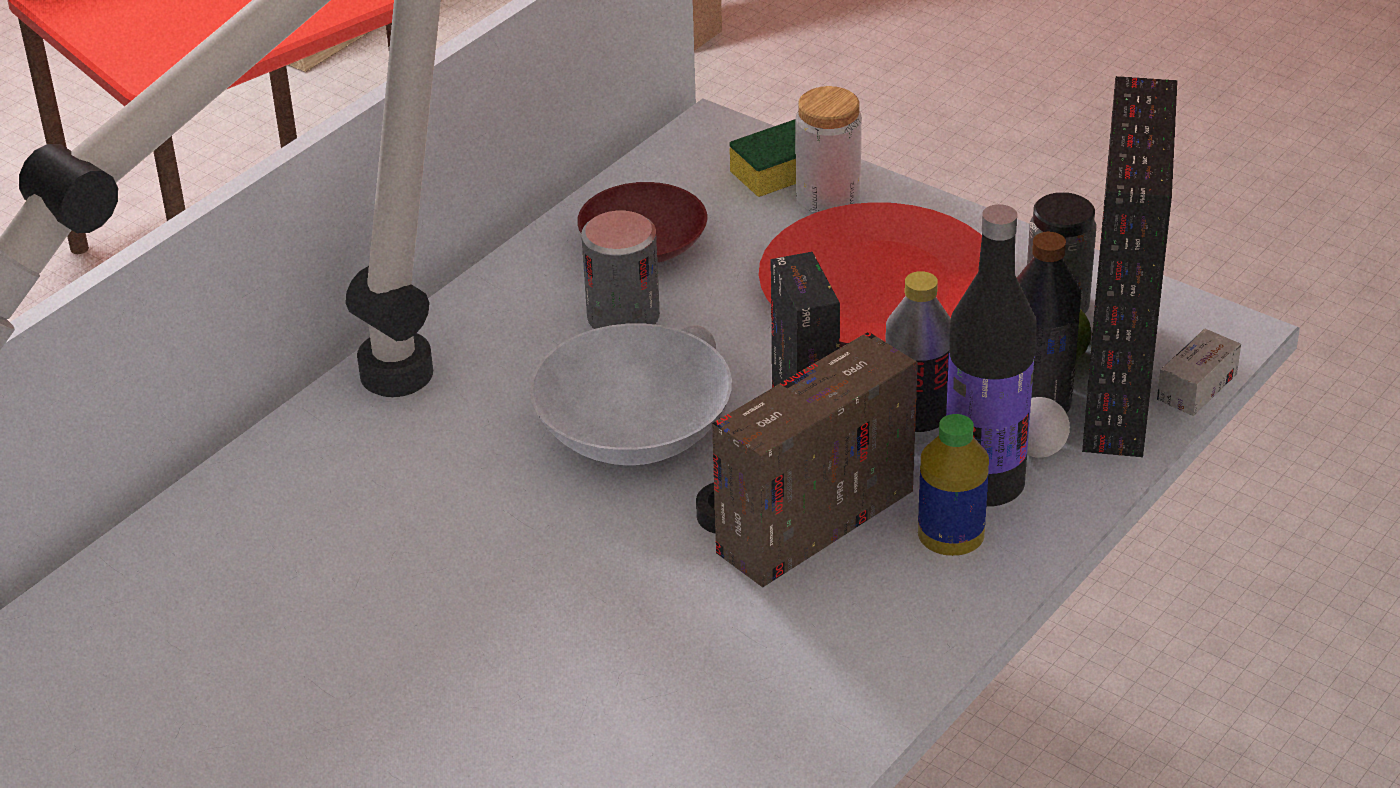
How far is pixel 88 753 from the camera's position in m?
2.102

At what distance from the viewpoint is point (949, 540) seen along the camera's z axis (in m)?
2.253

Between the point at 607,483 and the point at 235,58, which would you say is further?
the point at 607,483

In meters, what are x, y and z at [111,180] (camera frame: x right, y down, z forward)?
(-0.477, -0.173, 2.034)

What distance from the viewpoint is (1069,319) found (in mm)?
2339

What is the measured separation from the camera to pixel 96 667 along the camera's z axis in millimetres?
2181

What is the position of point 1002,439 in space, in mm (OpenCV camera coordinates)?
(273, 41, 2265)

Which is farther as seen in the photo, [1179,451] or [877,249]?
[877,249]

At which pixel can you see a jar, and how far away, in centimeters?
(828, 148), 262.7 centimeters

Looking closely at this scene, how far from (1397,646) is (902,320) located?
3.654ft

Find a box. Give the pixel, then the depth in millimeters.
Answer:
(1198, 372), 2398 millimeters

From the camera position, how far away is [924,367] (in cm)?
232.8

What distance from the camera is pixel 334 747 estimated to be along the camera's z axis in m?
2.100

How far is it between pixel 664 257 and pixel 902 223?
0.856 ft

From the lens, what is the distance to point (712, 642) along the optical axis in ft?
7.170

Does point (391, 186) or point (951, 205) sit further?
point (951, 205)

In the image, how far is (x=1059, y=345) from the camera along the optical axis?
235.2 centimetres

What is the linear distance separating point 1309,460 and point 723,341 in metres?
1.193

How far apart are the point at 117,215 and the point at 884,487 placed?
1985 mm
